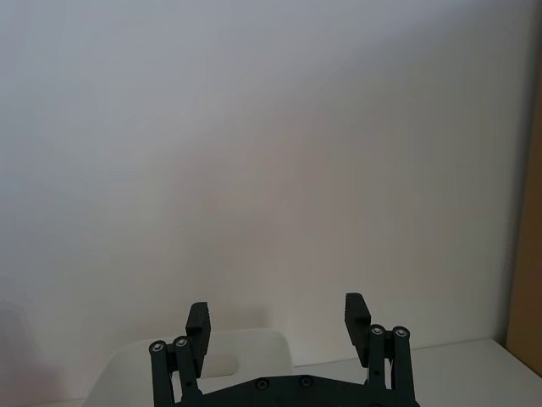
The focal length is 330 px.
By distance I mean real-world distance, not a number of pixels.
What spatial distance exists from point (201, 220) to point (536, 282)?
43.3cm

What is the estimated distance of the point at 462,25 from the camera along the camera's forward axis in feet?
1.279

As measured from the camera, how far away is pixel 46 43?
35.9 centimetres

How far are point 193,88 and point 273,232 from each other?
0.658ft

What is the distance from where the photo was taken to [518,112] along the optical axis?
0.420 metres

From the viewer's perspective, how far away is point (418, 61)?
0.396 metres

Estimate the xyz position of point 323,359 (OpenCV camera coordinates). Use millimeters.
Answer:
(80, 231, 490)

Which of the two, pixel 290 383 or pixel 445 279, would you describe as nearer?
pixel 290 383

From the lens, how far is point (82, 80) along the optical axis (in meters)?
0.371

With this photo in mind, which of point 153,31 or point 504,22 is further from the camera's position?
point 504,22

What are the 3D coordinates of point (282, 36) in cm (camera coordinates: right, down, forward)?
(1.5, -19.0, 37.7)

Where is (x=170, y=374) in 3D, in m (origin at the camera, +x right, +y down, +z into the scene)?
(-0.039, 0.068, 0.132)

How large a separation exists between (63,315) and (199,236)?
207 mm

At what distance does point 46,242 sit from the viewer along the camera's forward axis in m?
0.410

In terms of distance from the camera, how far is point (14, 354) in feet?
1.435

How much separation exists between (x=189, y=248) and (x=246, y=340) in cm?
13.4

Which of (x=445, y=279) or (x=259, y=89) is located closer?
(x=259, y=89)

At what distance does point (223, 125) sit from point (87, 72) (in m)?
0.160

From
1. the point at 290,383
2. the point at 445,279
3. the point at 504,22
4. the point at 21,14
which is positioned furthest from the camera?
the point at 445,279

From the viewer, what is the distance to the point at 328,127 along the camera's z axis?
40.6 centimetres

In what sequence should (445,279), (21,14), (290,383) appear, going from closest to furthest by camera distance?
(290,383) → (21,14) → (445,279)

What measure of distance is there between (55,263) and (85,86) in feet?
0.725

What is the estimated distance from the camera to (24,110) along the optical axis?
373mm
